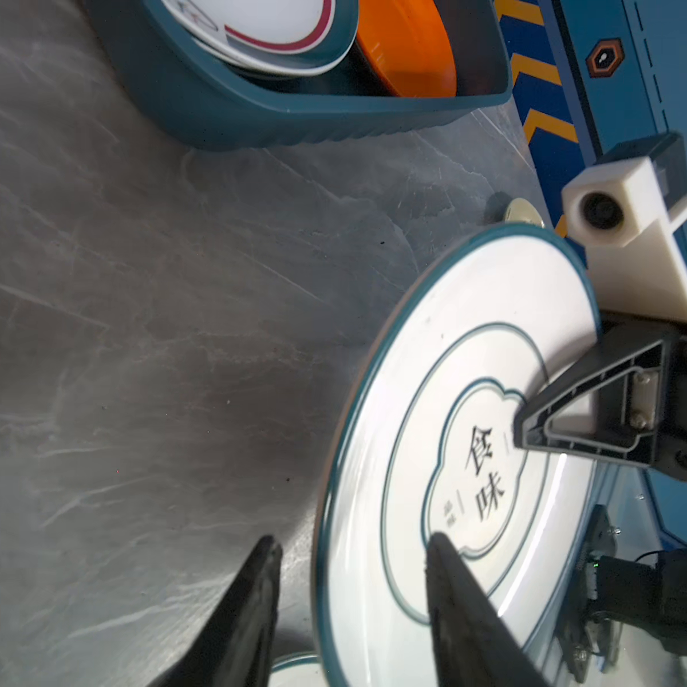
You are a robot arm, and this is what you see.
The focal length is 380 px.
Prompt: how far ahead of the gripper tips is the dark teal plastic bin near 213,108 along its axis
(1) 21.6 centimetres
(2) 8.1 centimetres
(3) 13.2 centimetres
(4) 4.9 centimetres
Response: (3)

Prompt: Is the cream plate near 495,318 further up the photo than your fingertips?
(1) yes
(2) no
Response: (1)

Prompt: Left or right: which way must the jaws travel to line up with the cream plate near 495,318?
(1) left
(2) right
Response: (2)

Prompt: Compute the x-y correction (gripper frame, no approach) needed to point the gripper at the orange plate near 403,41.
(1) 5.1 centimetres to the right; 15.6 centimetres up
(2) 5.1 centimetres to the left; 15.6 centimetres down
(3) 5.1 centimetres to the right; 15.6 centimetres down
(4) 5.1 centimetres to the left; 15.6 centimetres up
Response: (1)

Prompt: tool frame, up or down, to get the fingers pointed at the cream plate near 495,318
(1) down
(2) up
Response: (2)

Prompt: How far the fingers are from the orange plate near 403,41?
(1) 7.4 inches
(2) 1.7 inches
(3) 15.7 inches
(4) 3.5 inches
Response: (3)

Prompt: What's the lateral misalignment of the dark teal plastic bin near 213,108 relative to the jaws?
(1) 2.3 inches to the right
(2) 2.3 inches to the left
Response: (2)

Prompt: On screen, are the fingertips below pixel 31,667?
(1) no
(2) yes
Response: (1)

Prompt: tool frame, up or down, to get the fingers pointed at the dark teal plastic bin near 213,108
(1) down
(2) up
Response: (2)

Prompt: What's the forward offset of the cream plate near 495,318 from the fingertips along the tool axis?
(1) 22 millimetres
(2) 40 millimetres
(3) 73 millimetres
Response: (3)

